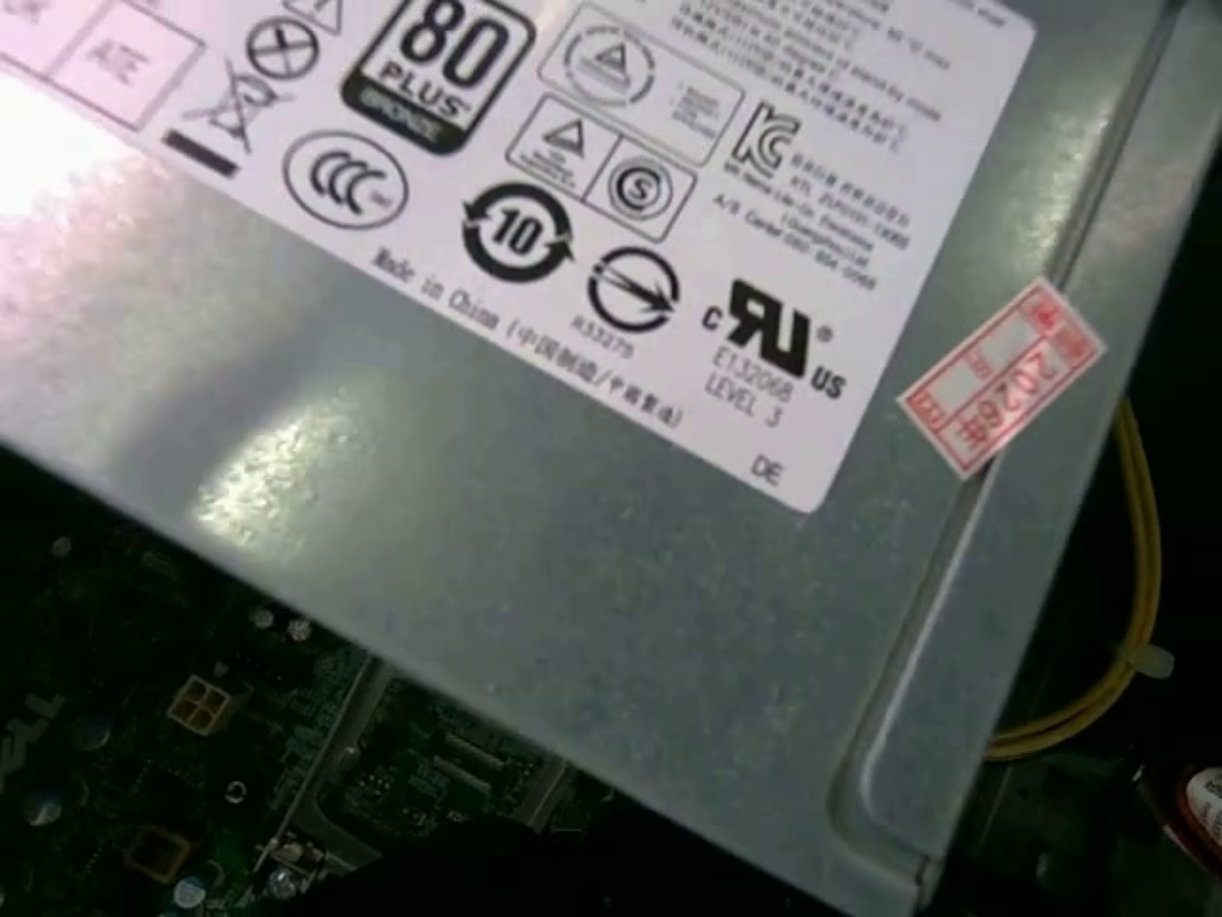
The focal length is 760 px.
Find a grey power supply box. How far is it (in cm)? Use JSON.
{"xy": [575, 537], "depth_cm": 4.5}
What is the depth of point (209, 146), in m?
0.047
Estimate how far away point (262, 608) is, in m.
0.169
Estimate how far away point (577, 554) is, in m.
0.045
